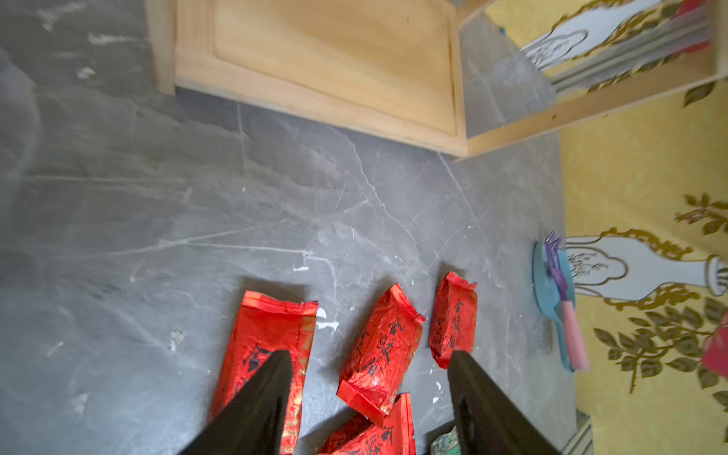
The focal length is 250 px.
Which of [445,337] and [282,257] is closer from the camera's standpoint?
[282,257]

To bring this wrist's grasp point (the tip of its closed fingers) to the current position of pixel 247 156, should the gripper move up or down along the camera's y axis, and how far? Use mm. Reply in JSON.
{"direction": "up", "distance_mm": 94}

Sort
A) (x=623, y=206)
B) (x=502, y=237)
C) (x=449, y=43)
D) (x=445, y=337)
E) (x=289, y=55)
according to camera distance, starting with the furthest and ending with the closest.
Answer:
(x=623, y=206) > (x=502, y=237) > (x=449, y=43) > (x=445, y=337) > (x=289, y=55)

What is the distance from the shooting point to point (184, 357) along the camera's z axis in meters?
0.155

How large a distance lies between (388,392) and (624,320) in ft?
2.029

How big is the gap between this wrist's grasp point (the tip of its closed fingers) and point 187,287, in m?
0.130

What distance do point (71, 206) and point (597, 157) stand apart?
83.6 centimetres

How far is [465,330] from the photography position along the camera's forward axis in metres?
0.286

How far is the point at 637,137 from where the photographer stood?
537 millimetres

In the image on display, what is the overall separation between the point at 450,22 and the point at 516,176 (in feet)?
0.844

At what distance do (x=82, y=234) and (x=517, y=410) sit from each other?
0.205 meters

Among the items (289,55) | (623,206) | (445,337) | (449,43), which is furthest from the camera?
(623,206)

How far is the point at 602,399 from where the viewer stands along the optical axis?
54.9 centimetres

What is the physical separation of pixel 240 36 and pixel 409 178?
0.190m

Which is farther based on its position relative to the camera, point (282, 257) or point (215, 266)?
point (282, 257)

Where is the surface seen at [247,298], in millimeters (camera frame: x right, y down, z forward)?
(-79, 48, 168)

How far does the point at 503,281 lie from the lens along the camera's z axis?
1.281 ft

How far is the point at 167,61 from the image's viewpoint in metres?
0.135

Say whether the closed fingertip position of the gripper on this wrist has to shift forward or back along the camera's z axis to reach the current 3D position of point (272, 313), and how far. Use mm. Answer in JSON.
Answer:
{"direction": "forward", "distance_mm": 81}

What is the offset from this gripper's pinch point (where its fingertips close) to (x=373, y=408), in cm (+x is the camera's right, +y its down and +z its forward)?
(0.6, 9.7, 11.8)

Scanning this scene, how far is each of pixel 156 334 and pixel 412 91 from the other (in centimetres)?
28.5

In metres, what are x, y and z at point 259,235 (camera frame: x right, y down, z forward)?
(-0.078, 0.010, 0.187)

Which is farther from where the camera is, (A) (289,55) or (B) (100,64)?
(A) (289,55)

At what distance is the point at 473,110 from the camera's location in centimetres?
37.8

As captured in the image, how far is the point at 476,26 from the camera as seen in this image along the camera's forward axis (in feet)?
1.342

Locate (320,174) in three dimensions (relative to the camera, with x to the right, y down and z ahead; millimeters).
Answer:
(-39, -37, 220)

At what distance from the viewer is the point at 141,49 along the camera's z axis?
0.154 m
